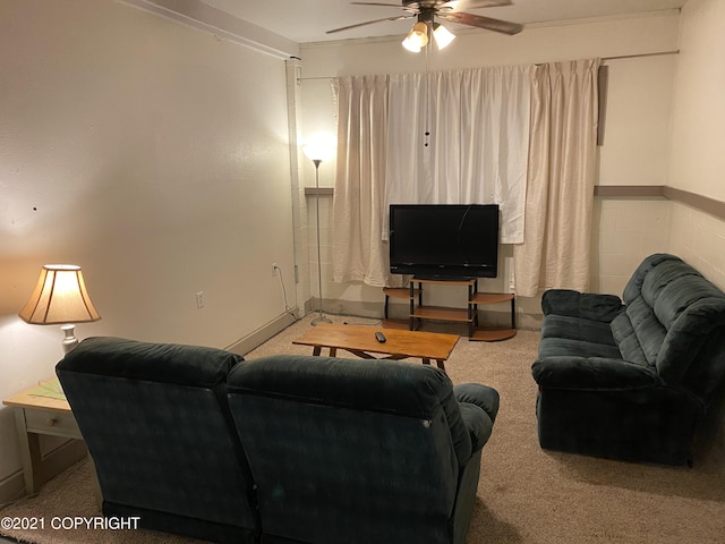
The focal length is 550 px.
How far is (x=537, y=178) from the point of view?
184 inches

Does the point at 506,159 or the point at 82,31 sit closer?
the point at 82,31

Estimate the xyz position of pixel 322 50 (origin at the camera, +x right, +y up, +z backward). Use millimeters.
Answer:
(-372, 2051, -5121)

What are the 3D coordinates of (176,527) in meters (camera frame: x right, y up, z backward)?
(-0.75, -1.03, -2.23)

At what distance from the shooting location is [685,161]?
153 inches

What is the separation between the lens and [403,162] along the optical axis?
503 centimetres

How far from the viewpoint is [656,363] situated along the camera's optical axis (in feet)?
8.86

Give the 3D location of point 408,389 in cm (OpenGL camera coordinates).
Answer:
(13, -34, -161)

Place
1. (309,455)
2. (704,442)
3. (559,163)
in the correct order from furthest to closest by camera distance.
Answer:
(559,163) → (704,442) → (309,455)

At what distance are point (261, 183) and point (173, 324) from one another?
1.53 meters

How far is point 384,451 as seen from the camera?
1734mm

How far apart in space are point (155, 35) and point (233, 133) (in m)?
0.97

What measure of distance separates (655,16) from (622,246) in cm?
179

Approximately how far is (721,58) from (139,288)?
3.72 m

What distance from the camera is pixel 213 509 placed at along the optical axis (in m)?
2.16

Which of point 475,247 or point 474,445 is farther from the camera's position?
point 475,247

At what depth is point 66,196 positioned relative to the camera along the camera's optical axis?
9.26 ft

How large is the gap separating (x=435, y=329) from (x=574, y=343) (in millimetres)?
1907

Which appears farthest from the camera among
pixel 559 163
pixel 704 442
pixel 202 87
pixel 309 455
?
pixel 559 163

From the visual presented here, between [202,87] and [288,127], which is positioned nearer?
[202,87]

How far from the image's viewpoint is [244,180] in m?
4.43

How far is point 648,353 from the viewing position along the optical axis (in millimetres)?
2873

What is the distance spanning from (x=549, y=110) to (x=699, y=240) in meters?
1.65
